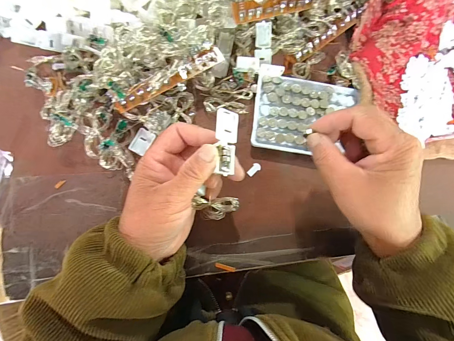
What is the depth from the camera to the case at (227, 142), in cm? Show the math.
Edges: (228, 109), (224, 176)
Physical size parallel to the image plane ≈ 5.8 cm
Apparent size = sqrt((228 - 224)^2 + (176 - 109)^2) = 67 px
Focal length ≈ 240 px
Distance = focal length * physical size / apparent size = 240 * 5.8 / 67 = 20.8 cm
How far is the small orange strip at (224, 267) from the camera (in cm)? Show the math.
Edges: (215, 264), (235, 271)
Physical size parallel to the image plane ≈ 2.3 cm
Apparent size = sqrt((235 - 215)^2 + (271 - 264)^2) = 21 px
Distance = focal length * physical size / apparent size = 240 * 2.3 / 21 = 26.3 cm
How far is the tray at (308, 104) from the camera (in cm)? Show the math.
Edges: (257, 84), (357, 100)
Physical size parallel to the image plane ≈ 12.0 cm
Apparent size = sqrt((357 - 257)^2 + (100 - 84)^2) = 101 px
Distance = focal length * physical size / apparent size = 240 * 12.0 / 101 = 28.5 cm
